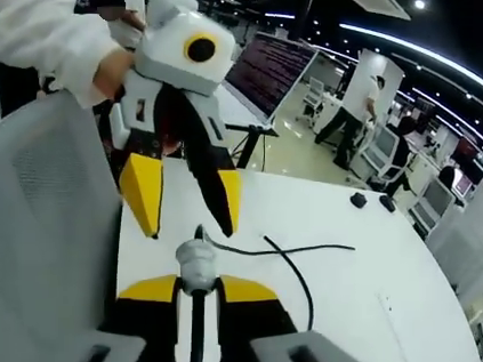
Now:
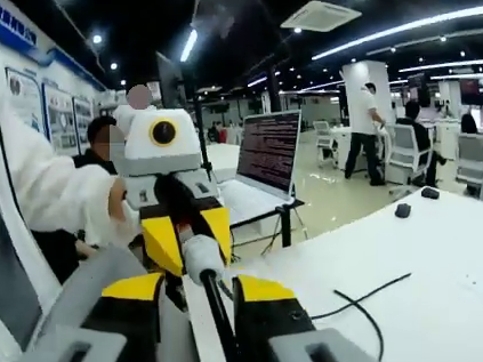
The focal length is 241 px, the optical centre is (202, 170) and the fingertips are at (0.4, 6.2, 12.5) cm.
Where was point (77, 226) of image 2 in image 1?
[48, 72]
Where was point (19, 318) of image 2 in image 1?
out of view
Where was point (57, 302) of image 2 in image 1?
out of view
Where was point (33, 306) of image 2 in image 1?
out of view
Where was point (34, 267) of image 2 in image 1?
out of view
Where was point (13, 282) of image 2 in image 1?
out of view
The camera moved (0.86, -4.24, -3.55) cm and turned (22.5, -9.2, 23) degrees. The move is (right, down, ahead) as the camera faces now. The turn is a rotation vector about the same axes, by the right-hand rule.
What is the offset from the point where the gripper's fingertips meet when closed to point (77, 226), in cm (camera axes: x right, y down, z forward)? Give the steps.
In image 1: (48, 72)
Lens distortion: too large to triangulate
Estimated depth ≈ 31.7 cm
Right of the camera ≈ -18.6 cm
Down from the camera ≈ 8.3 cm
From the fingertips = (right, down, depth) − fingertips = (-18.6, 8.3, 31.7) − (0.4, 6.2, 12.5) = (-19.0, 2.1, 19.2) cm
Between the fingers? no
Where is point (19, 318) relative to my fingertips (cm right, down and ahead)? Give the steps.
In image 1: out of view, so can't triangulate
Estimated depth ≈ 14.3 cm
Right of the camera ≈ -16.9 cm
Down from the camera ≈ 13.7 cm
From the fingertips = (right, down, depth) − fingertips = (-16.9, 13.7, 14.3) − (0.4, 6.2, 12.5) = (-17.3, 7.5, 1.8) cm
Between the fingers? no
